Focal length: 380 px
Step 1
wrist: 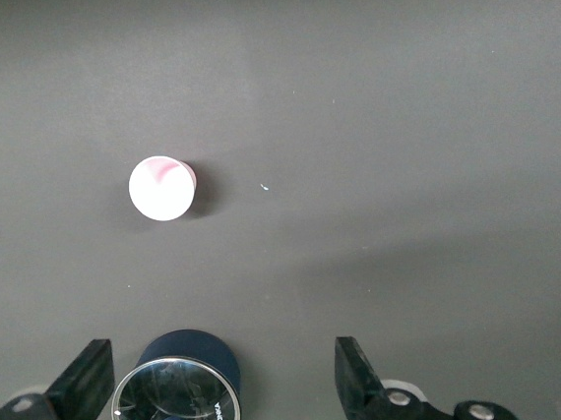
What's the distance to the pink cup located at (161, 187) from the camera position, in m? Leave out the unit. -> 0.47
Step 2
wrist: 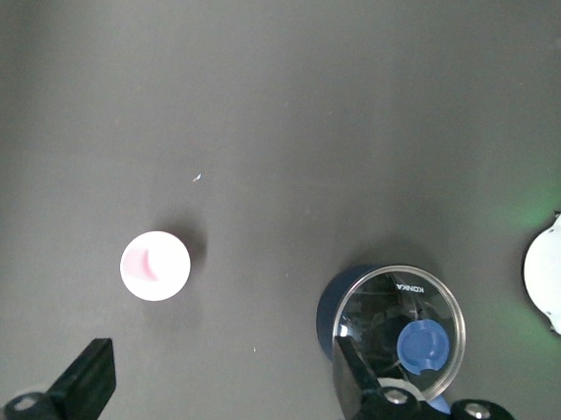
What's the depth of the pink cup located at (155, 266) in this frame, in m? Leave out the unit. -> 0.46
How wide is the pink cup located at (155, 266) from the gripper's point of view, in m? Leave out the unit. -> 0.08
